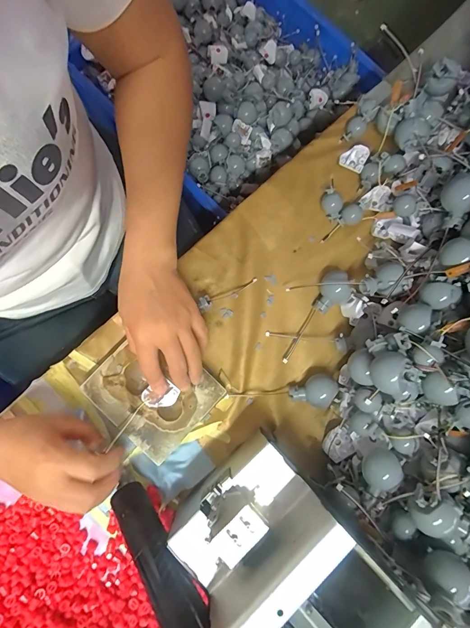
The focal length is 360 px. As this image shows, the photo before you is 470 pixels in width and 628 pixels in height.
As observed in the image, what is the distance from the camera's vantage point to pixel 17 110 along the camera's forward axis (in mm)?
203

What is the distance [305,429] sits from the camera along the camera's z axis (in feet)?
1.32

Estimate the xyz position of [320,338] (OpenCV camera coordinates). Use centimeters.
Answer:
(10.0, 2.9, 41.7)

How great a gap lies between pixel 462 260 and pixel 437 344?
0.09 meters

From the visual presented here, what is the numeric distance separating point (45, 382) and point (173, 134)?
29.1cm

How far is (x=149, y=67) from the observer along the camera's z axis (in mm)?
299

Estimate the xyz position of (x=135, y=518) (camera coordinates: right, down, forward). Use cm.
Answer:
(-9.3, 19.0, 33.2)

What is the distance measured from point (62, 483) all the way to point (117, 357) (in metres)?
0.12

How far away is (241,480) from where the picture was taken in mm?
315

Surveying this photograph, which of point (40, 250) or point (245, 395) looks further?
point (245, 395)

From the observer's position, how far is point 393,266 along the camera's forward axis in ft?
1.24

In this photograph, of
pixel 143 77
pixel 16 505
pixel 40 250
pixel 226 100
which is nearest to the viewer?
pixel 143 77

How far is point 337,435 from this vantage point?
398 mm

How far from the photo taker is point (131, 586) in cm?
35.6

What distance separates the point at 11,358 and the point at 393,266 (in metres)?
0.48

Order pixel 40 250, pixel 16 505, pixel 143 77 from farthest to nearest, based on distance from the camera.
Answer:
pixel 16 505 → pixel 40 250 → pixel 143 77

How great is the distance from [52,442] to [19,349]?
0.20 meters

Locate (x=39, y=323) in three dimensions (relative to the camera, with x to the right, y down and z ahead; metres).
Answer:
(-0.254, 0.012, 0.461)

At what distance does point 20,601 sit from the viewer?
0.34 meters

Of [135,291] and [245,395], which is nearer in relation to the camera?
[135,291]

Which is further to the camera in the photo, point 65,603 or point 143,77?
point 65,603

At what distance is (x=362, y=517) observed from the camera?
312 mm

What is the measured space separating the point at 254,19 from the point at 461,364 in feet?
2.51
